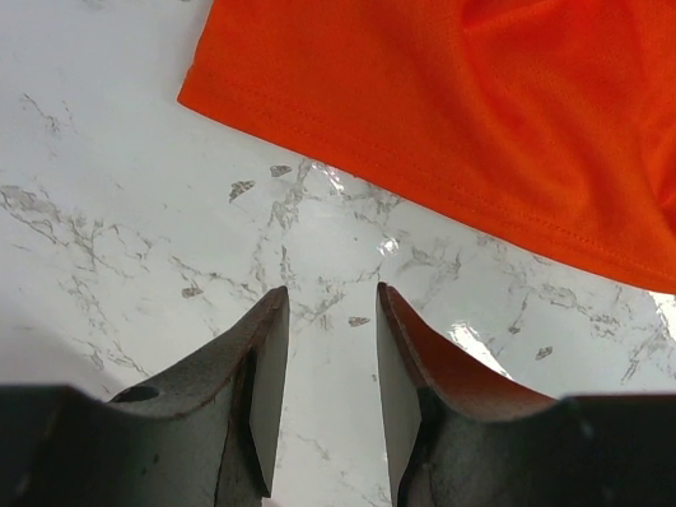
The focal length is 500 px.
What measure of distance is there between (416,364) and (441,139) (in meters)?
0.132

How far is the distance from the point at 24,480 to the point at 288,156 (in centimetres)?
19.1

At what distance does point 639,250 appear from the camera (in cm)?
21.7

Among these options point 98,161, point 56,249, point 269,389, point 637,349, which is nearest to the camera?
point 269,389

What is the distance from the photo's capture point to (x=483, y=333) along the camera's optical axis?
26.5cm

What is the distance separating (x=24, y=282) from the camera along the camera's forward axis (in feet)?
0.800

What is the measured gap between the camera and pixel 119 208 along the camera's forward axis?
0.736 feet

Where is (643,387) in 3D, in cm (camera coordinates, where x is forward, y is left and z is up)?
(28.8, -17.6, -7.7)

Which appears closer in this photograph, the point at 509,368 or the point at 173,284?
the point at 173,284

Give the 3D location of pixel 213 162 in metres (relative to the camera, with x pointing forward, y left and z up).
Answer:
(0.214, 0.054, 0.039)

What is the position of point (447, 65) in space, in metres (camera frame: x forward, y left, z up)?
(0.176, -0.039, 0.067)

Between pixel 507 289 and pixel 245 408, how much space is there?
19.8 cm

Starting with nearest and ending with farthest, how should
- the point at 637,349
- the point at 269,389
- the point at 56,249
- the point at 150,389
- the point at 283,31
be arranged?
the point at 150,389, the point at 269,389, the point at 283,31, the point at 56,249, the point at 637,349

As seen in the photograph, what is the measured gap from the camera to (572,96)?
191 mm

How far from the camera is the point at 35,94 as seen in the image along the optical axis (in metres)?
0.198

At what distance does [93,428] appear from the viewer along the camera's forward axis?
3.8cm

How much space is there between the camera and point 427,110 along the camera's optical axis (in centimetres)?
19.4

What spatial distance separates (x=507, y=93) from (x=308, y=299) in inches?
5.21

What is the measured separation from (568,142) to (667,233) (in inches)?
2.44

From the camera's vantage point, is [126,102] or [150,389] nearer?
[150,389]

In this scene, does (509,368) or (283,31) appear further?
(509,368)

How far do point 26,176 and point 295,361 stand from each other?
0.158 meters

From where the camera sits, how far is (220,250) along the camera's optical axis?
23.7 centimetres
